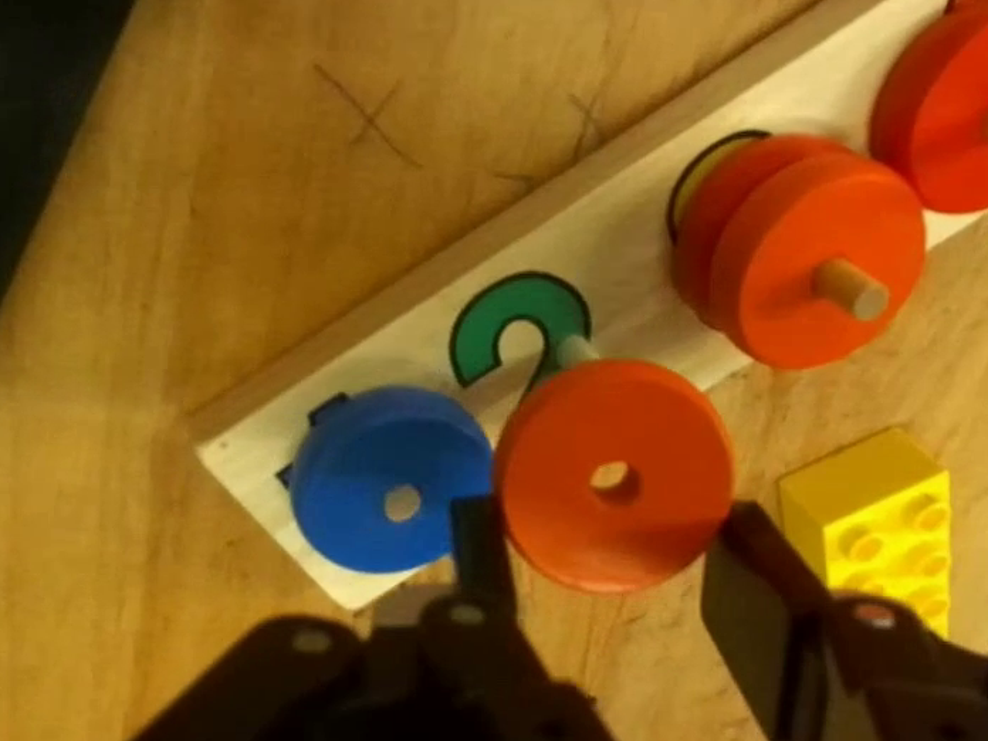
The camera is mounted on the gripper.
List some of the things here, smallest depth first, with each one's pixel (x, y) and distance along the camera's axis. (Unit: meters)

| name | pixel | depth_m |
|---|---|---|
| blue wooden disc | [376, 479] | 0.185 |
| yellow toy brick | [870, 516] | 0.232 |

